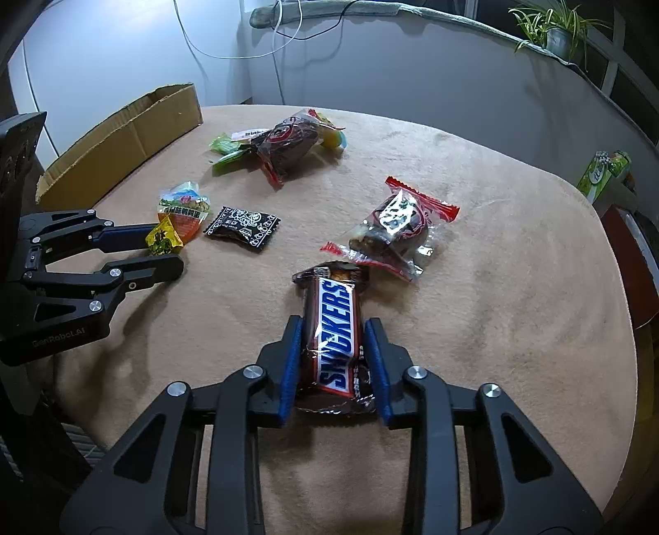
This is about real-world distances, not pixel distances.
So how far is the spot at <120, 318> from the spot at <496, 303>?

Approximately 247 mm.

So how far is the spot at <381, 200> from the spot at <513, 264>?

Approximately 113 mm.

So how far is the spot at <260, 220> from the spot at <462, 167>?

Approximately 198 mm.

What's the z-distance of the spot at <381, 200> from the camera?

Approximately 186 mm.

